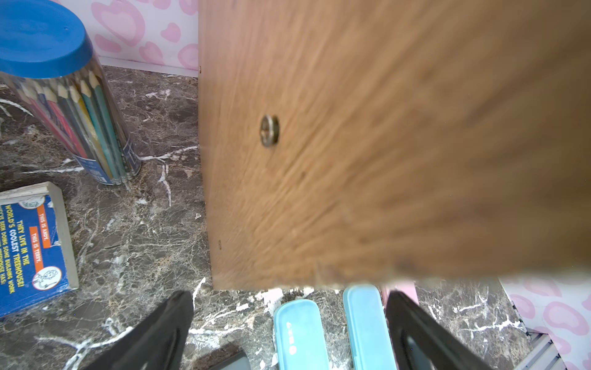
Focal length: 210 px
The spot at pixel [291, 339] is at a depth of 30.4 centimetres.
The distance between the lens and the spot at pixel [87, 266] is 26.7 centimetres.
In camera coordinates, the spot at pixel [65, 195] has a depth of 28.6 centimetres.
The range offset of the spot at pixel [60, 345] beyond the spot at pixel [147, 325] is 16.2 centimetres.
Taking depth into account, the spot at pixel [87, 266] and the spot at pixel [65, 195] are 10.1 centimetres apart.
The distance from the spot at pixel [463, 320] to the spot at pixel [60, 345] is 69.8 centimetres.
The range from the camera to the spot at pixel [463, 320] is 46.1 centimetres.
